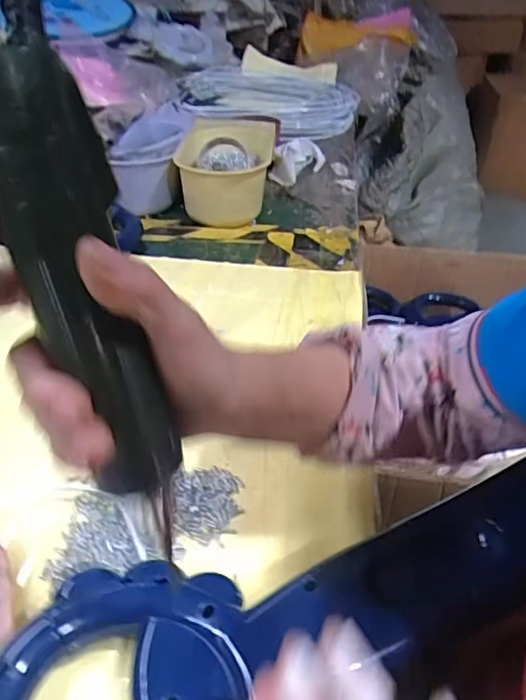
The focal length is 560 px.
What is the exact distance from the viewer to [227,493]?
0.423 m

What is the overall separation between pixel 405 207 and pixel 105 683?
199.0 cm

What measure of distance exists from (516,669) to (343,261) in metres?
0.510

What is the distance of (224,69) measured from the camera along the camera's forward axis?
4.786 feet

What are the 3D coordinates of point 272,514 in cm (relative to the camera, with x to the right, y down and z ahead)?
(0.7, 12.1, 41.1)

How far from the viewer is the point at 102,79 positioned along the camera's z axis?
121.6 cm

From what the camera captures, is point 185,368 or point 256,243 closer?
point 185,368

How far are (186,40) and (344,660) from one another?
1.636 m

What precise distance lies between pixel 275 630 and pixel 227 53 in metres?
1.539

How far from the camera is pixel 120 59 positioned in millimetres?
1208

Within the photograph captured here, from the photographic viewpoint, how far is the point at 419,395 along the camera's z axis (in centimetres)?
35.4

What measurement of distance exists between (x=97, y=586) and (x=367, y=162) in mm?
2317

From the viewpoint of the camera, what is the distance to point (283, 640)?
30.6 cm

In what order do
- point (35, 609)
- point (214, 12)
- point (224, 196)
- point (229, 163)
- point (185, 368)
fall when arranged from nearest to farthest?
point (185, 368), point (35, 609), point (224, 196), point (229, 163), point (214, 12)

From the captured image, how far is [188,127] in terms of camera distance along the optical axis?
1000mm

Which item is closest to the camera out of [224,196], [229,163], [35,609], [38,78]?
[38,78]

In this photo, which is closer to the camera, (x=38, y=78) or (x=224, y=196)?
(x=38, y=78)

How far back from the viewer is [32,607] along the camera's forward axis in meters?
0.356

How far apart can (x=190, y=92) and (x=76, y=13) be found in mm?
364

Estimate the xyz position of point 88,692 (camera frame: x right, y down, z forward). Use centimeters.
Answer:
(-9.7, 19.1, 31.2)

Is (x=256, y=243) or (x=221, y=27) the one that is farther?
(x=221, y=27)

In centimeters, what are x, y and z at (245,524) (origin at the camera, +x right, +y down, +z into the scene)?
(-1.3, 12.5, 40.3)

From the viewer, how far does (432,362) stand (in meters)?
0.370
